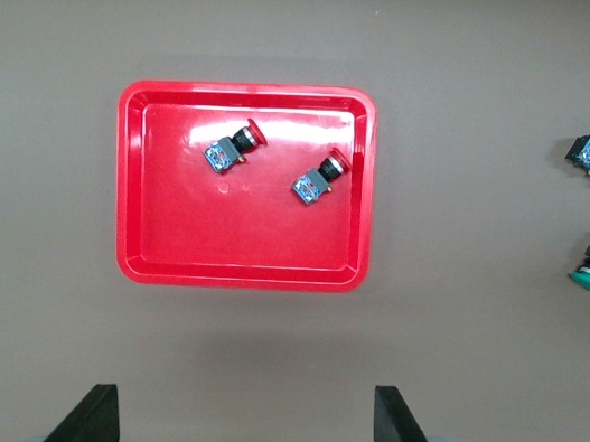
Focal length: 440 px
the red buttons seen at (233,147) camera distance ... 550 mm
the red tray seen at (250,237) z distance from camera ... 589 mm
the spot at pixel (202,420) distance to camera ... 608 mm
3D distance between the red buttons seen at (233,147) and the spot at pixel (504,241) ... 385 mm
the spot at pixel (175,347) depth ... 599 mm
